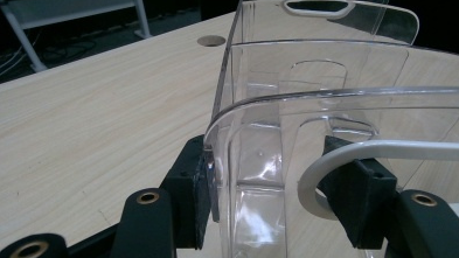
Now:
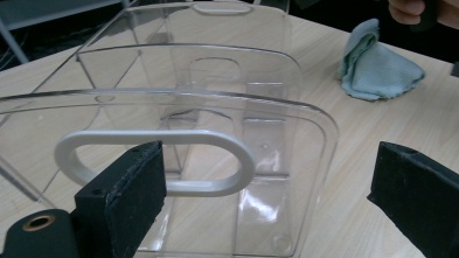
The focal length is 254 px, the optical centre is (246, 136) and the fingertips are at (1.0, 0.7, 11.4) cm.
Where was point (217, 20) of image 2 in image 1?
[308, 22]
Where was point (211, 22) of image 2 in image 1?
[302, 24]
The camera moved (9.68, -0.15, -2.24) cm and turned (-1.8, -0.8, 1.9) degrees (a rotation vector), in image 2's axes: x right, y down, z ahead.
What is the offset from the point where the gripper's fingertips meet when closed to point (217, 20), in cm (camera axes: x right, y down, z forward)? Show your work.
In image 1: (308, 22)
Lens distortion: small
With the camera's turn undone = (308, 22) rotated by (1.8, 0.8, -1.9) degrees = (309, 10)
Parallax in x = 309 − 217 = 92 px
Pixels from centre = 309 − 246 = 63 px
Depth = (focal length × move right − pixels from centre × move ahead) / parallax = (254 × 9.68 − 63 × (-2.24)) / 92 = (2458.72 − (-141.12)) / 92 = 2599.84 / 92 = 28.3 cm
Right of the camera = (x − centre x) × depth / focal length = (217 − 246) × 28.3 / 254 = -3.2 cm
Down from the camera = (y − centre y) × depth / focal length = (20 − 136) × 28.3 / 254 = -12.9 cm
Offset = (right, down, depth) − fingertips = (-3.2, -12.9, 28.3) − (1.0, 0.7, 11.4) = (-4.2, -13.6, 16.9) cm
Between the fingers? no
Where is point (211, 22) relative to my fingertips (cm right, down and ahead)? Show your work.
In image 1: (302, 24)
Lens distortion: small
With the camera's turn undone = (302, 24) rotated by (1.8, 0.8, -1.9) degrees = (303, 12)
Parallax in x = 303 − 211 = 92 px
Pixels from centre = 303 − 246 = 57 px
Depth = (focal length × move right − pixels from centre × move ahead) / parallax = (254 × 9.68 − 57 × (-2.24)) / 92 = (2458.72 − (-127.68)) / 92 = 2586.4 / 92 = 28.1 cm
Right of the camera = (x − centre x) × depth / focal length = (211 − 246) × 28.1 / 254 = -3.9 cm
Down from the camera = (y − centre y) × depth / focal length = (22 − 136) × 28.1 / 254 = -12.6 cm
Offset = (right, down, depth) − fingertips = (-3.9, -12.6, 28.1) − (1.0, 0.7, 11.4) = (-4.9, -13.3, 16.7) cm
Between the fingers? no
